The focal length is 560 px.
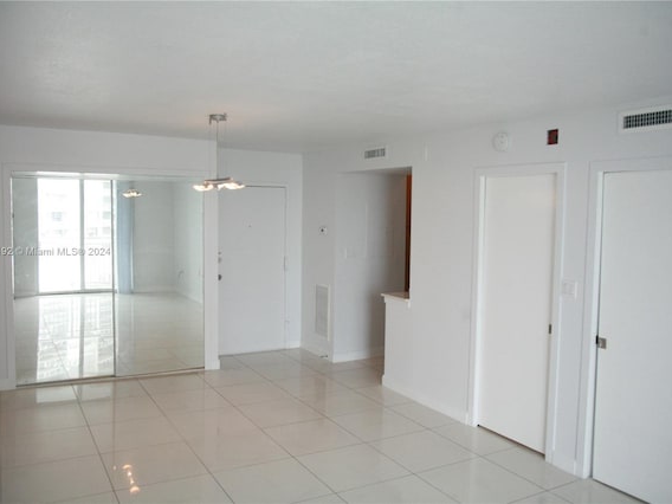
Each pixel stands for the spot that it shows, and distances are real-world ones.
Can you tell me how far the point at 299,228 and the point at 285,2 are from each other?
556 centimetres

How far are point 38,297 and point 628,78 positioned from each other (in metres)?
5.66

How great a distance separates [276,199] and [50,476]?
4.46 m

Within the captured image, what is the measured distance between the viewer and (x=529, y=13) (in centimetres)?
231

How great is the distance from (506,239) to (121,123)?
146 inches

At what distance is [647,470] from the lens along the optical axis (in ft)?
12.2

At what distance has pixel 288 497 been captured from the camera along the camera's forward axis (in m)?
3.68

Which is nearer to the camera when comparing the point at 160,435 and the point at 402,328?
the point at 160,435

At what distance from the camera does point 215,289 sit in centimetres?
665

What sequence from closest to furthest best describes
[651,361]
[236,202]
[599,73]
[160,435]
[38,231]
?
[599,73] → [651,361] → [160,435] → [38,231] → [236,202]

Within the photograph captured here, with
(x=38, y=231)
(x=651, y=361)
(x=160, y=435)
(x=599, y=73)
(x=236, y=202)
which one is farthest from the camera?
(x=236, y=202)

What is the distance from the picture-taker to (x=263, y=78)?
137 inches

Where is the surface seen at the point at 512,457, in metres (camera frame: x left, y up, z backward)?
(-1.39, -1.61, -4.41)

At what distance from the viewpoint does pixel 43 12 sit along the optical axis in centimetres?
241

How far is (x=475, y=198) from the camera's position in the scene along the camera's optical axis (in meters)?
4.97

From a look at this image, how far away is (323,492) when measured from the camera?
12.3 feet

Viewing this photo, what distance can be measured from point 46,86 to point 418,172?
3.33 m

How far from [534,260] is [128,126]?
3965mm

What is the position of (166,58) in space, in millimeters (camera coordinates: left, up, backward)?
(923, 1052, -3059)

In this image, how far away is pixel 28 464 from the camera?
4.08m

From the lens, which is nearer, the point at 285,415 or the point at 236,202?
the point at 285,415

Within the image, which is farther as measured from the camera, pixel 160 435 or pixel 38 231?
pixel 38 231

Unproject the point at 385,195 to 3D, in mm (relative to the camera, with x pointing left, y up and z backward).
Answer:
(-641, 734, -7335)
